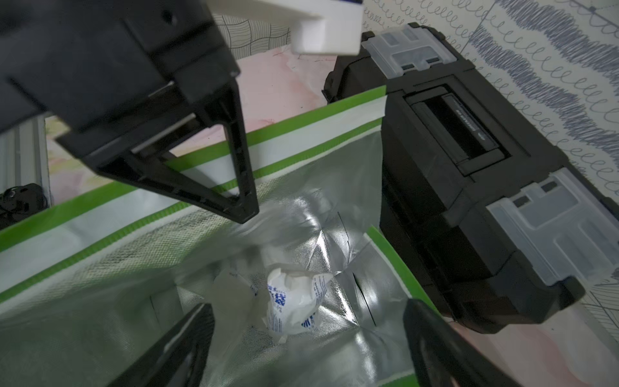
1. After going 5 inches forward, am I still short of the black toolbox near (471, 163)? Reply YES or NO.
YES
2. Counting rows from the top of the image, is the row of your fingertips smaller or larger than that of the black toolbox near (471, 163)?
larger
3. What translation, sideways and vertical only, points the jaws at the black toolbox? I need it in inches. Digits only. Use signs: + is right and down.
[7.4, -0.1]
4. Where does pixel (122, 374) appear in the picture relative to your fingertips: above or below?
below
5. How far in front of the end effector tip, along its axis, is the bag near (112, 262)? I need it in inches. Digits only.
1.2
